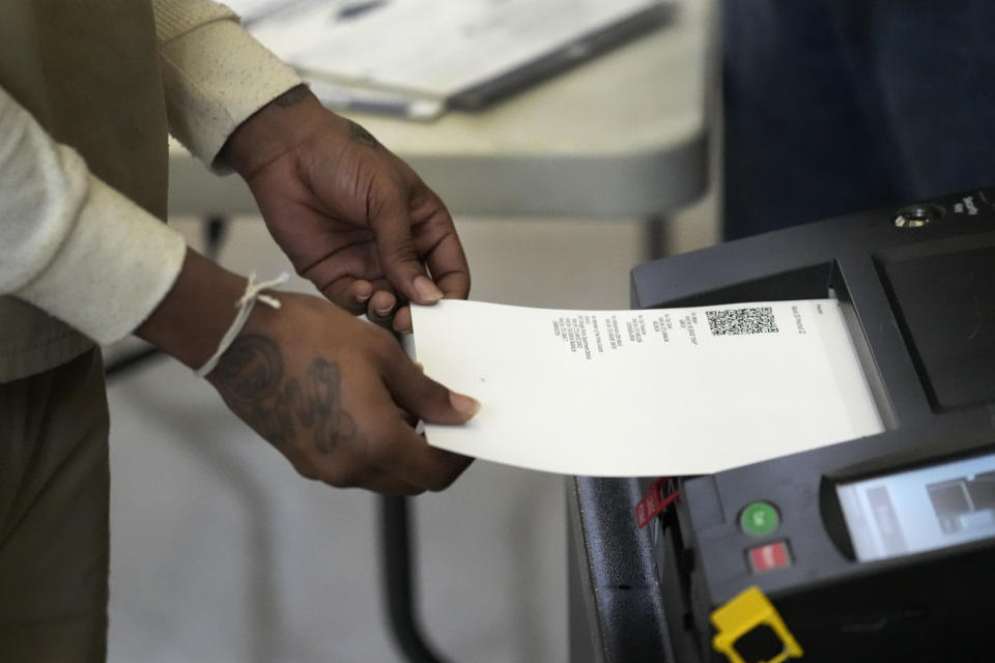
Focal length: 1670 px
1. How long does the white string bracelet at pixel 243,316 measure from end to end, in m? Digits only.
0.072
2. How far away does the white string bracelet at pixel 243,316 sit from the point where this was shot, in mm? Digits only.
886
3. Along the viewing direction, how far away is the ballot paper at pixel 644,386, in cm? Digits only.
91.1
